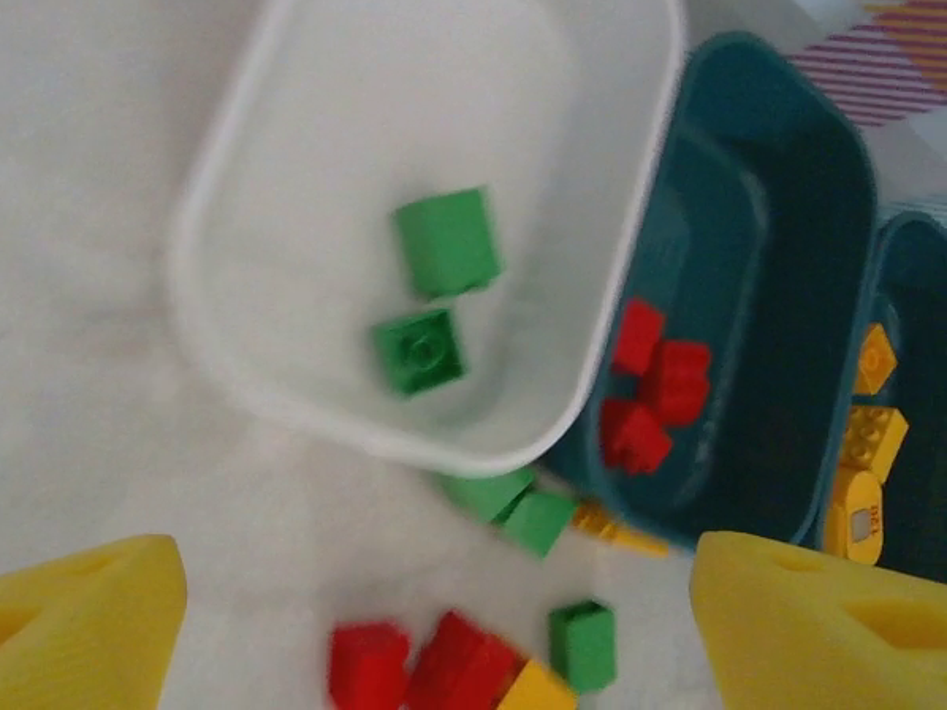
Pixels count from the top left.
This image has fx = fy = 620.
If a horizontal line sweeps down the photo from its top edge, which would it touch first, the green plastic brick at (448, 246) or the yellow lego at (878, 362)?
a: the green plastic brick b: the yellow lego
a
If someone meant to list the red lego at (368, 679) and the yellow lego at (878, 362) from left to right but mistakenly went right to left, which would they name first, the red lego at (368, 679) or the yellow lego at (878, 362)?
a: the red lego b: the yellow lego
b
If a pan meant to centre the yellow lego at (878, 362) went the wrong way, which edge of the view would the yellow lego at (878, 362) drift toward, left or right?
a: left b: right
b
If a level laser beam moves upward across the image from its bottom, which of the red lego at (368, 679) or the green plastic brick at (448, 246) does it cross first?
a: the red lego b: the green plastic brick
a
